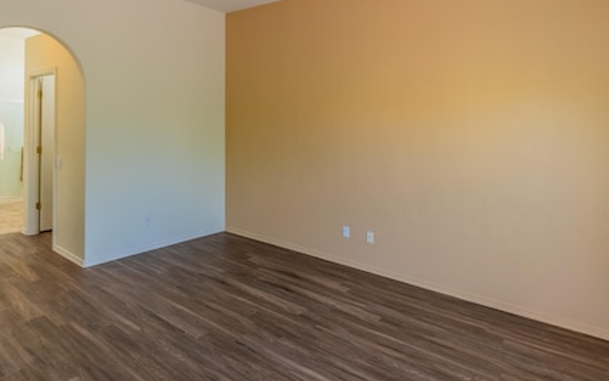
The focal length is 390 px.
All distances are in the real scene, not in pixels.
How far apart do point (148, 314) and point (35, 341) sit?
82 cm

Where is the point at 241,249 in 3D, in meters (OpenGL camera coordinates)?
(-0.82, -0.74, -4.91)

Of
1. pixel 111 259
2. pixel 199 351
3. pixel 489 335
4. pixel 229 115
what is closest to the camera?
pixel 199 351

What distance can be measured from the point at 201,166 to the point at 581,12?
416 centimetres

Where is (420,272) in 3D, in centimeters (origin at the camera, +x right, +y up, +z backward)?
(110, -80, -415)

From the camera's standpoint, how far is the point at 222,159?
5.57 meters

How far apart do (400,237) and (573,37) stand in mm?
2186

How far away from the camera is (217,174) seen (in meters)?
5.50

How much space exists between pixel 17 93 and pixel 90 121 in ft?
15.1

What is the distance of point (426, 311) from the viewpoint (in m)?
3.62

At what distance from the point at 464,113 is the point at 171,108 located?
10.7 ft

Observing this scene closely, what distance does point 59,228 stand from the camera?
14.3 feet

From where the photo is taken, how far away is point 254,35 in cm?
507

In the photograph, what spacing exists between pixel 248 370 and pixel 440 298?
6.89ft

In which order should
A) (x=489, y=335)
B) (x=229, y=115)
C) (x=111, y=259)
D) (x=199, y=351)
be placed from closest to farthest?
(x=199, y=351), (x=489, y=335), (x=111, y=259), (x=229, y=115)

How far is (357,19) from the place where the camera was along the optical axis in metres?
4.22

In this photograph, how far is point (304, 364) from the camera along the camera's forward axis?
2.68m

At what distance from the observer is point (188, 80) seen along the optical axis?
4897 millimetres

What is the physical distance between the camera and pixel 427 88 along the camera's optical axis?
392 cm

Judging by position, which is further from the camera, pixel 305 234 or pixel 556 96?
pixel 305 234

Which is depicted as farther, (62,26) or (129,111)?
(129,111)

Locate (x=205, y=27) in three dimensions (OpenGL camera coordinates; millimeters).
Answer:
(-1357, 2218, -5039)

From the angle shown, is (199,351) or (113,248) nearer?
(199,351)
